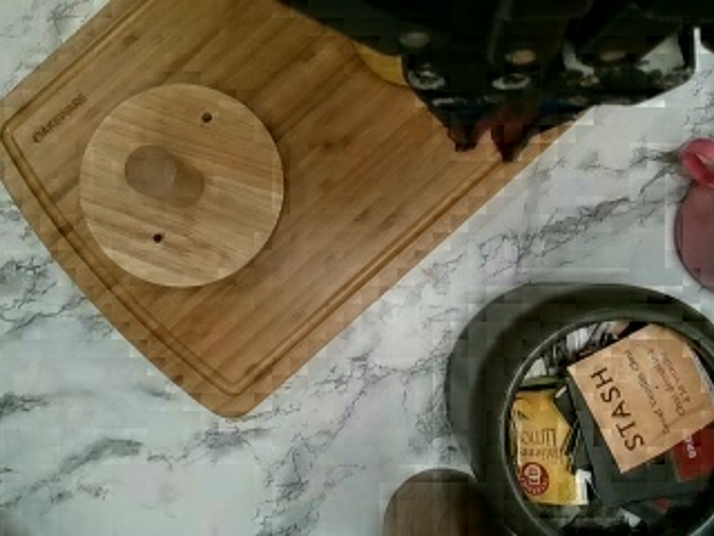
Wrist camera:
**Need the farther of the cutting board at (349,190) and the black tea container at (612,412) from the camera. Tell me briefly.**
I think the cutting board.

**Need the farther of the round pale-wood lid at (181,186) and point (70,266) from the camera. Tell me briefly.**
I think point (70,266).

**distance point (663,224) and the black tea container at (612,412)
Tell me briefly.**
It comes to 20.3 cm.

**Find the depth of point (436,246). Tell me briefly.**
About 50.6 cm from the camera.

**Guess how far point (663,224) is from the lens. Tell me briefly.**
About 52.8 cm.

